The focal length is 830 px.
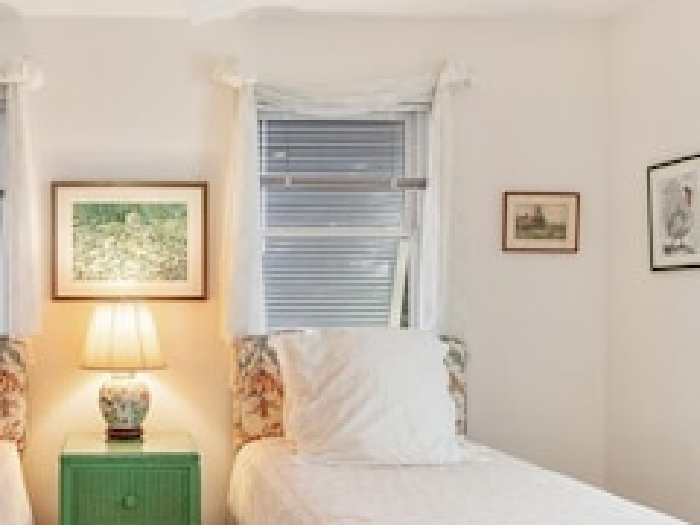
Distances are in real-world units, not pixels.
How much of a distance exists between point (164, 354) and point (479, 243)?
56.5 inches

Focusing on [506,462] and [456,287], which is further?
[456,287]

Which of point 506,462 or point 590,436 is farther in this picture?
point 590,436

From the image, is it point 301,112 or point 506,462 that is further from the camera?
point 301,112

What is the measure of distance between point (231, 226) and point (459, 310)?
101 centimetres

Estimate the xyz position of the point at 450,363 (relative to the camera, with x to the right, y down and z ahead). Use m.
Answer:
(0.37, 0.41, 3.52)

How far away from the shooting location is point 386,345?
320 centimetres

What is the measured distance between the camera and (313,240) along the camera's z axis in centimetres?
366

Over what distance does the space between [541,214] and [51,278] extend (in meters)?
2.11

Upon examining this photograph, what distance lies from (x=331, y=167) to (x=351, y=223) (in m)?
0.25

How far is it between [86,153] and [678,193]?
7.52 ft

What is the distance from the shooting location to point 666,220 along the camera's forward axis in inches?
142

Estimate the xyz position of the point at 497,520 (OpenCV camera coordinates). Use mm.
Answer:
(347, 656, 2231)

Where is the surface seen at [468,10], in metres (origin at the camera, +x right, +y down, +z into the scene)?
(0.44, -1.03, 3.71)

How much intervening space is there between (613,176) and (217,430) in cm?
201

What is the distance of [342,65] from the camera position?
12.1ft

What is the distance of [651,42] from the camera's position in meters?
3.73

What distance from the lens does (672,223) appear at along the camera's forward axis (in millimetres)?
3577

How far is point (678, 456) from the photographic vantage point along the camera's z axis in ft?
11.6

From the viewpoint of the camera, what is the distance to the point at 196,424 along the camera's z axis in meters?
3.44

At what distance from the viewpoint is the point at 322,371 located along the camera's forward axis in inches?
123
